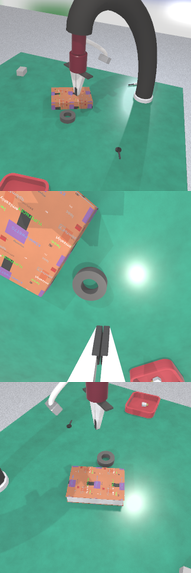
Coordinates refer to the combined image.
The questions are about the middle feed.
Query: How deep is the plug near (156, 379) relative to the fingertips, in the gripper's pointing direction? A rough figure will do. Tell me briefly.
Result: About 11 centimetres, forward only.
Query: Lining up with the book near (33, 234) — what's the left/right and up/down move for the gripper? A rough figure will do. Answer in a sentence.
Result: Shift it 10 centimetres left and 8 centimetres up.
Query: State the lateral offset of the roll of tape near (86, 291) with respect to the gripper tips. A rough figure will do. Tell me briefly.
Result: 4 centimetres left, approximately.
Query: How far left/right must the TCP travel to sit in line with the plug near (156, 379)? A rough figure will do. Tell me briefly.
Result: Estimate: 14 centimetres right.
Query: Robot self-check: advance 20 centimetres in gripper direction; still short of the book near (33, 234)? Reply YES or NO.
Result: NO
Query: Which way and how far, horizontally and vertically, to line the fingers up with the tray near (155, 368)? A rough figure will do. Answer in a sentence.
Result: I'd say 12 centimetres right and 27 centimetres down.
